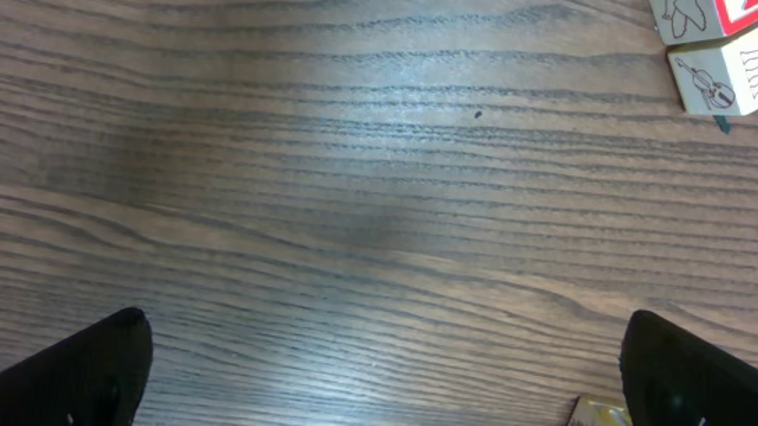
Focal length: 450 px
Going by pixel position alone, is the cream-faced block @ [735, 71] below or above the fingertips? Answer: Above.
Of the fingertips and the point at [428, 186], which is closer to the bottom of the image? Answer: The fingertips.
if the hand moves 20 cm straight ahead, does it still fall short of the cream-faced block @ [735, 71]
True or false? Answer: False.
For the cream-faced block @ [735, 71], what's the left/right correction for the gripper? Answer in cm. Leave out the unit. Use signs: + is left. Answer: -14.1
